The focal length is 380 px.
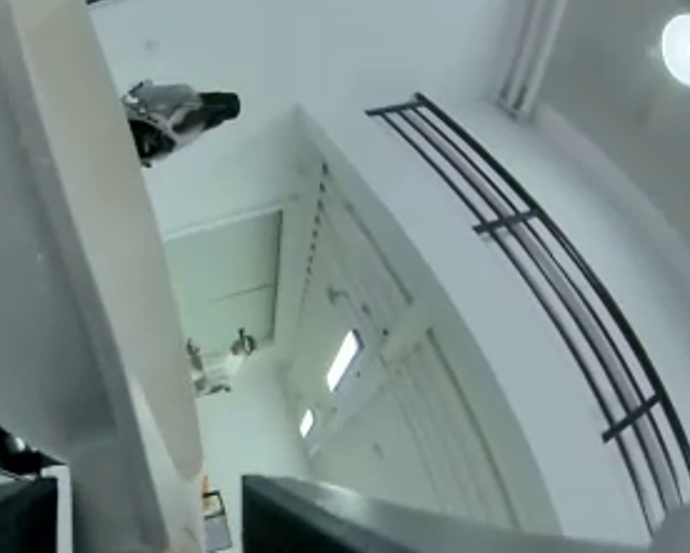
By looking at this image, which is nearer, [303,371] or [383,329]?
[383,329]

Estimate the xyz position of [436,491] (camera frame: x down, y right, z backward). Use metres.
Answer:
(1.697, 0.853, -3.062)

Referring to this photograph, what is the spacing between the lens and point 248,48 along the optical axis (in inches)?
100.29

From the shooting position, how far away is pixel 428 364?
9.634 ft

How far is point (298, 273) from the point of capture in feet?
16.212

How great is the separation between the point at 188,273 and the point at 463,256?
3027mm

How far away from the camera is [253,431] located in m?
5.986

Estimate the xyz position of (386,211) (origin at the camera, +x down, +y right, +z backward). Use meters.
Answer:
(-0.409, 0.269, -2.560)

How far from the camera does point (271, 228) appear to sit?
4241 mm

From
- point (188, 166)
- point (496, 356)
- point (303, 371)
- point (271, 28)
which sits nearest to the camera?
point (496, 356)

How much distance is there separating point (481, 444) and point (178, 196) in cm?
306.1

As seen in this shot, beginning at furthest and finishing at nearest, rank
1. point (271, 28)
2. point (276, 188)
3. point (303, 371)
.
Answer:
point (303, 371) > point (276, 188) > point (271, 28)

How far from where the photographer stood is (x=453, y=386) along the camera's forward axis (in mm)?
2727

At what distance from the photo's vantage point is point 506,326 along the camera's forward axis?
7.190 ft

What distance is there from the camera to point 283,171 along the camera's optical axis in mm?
3575

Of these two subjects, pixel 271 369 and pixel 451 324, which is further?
pixel 271 369

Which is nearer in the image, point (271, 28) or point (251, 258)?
point (271, 28)

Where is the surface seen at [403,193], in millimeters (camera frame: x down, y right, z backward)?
(-534, 396, -2644)

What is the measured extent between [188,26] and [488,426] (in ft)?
10.316

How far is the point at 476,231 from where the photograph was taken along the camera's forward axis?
2.747 meters

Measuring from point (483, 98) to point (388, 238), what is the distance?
2490 millimetres

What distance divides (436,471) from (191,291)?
328.4 centimetres

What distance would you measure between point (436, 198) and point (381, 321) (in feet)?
3.928
